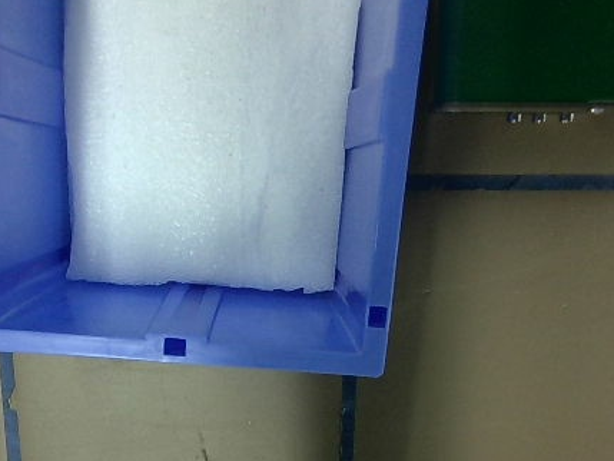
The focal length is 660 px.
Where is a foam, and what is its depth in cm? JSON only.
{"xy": [208, 90], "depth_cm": 37.9}
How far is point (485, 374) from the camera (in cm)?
46.4
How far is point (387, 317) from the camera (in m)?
0.313
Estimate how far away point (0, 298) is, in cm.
32.4
